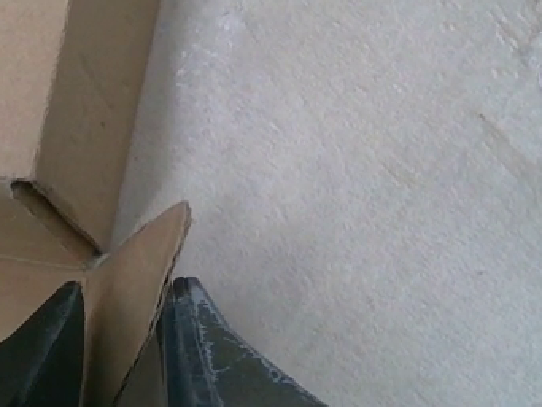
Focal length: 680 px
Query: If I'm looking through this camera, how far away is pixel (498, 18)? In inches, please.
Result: 7.7 in
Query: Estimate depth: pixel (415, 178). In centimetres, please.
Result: 18.2 cm
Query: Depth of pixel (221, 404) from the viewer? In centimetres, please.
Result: 8.4 cm
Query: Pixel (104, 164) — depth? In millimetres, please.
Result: 161 mm
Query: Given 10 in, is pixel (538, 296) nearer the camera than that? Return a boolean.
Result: true
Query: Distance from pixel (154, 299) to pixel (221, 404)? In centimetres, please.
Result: 6.0 cm
